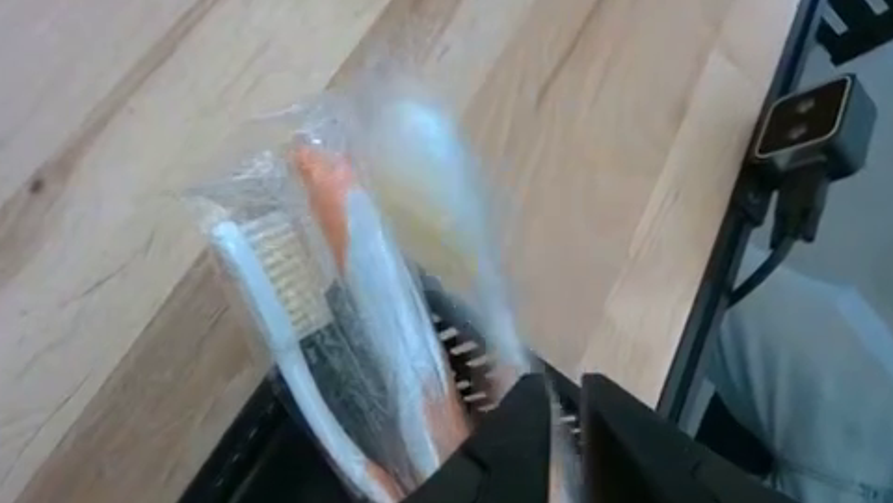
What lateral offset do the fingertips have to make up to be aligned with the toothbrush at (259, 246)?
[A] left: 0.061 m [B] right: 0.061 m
[A]
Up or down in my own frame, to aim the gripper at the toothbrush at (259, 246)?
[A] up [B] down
[A]
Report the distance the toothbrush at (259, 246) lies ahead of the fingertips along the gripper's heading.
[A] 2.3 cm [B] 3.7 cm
[A]
